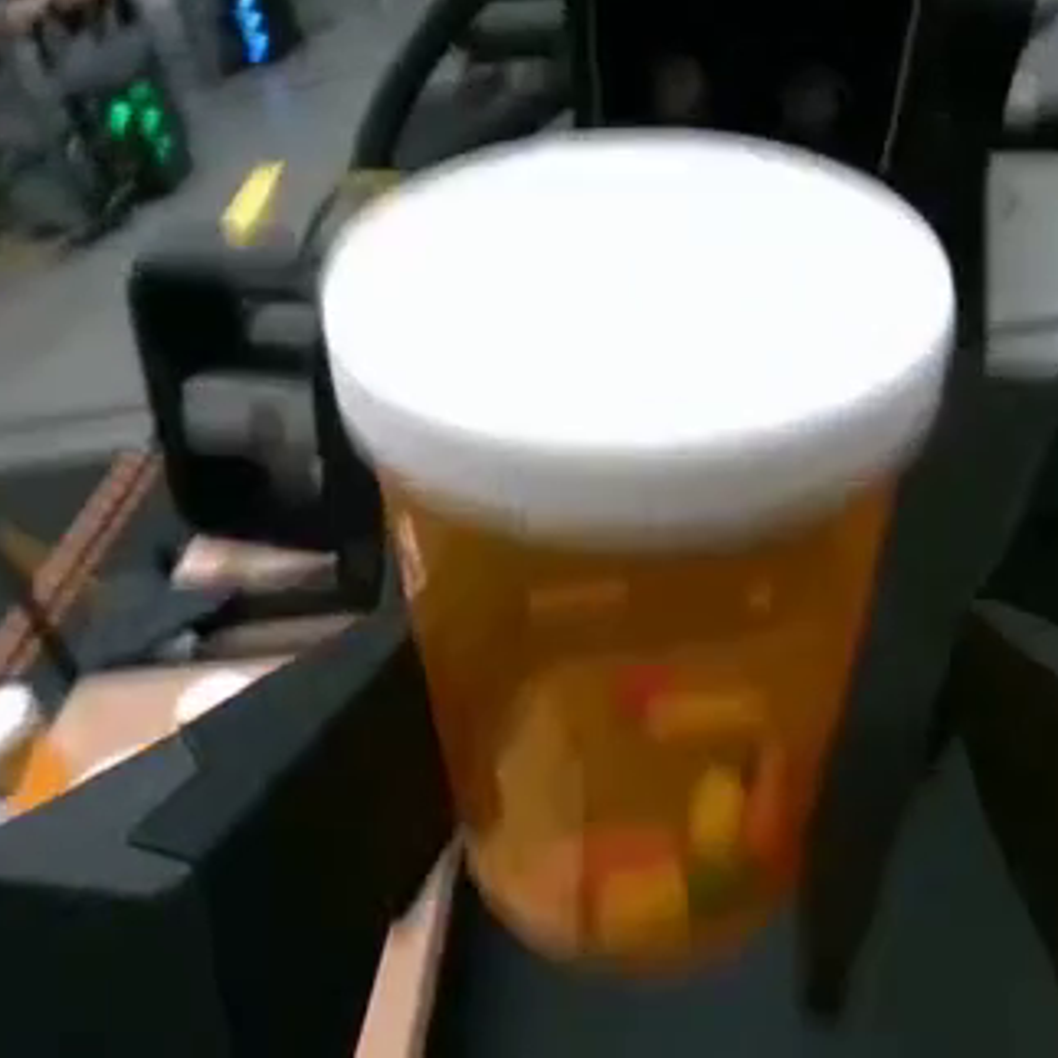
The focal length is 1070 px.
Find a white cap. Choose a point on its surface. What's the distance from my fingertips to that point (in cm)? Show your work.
Where the fingertips would meet: pixel (690, 664), depth ≈ 11.0 cm
White cap: pixel (637, 309), depth ≈ 6.9 cm
Ahead = object depth - fingertip depth = 6.9 - 11.0 = -4.1 cm
Right of the fingertips ≈ -0.7 cm
Down from the fingertips ≈ -3.0 cm
Distance = √(ahead² + right² + down²) = √((-4.1)² + (-0.7)² + (-3.0)²) = 5.1 cm
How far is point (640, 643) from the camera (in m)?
0.07
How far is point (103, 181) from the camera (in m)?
3.93
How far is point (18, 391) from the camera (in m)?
3.02
